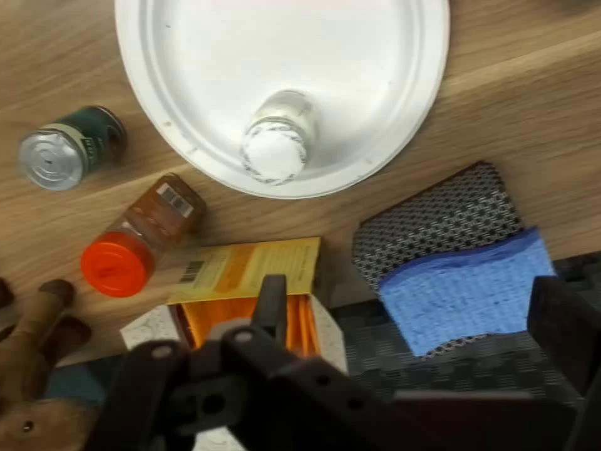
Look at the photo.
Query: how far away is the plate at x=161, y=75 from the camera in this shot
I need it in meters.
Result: about 0.330 m
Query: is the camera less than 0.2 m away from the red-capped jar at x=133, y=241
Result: no
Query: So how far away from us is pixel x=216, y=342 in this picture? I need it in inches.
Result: about 4.8 in
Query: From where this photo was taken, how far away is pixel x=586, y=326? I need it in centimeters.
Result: about 12.3 cm
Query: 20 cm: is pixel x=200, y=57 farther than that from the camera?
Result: yes
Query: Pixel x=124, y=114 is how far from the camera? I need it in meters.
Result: about 0.366 m
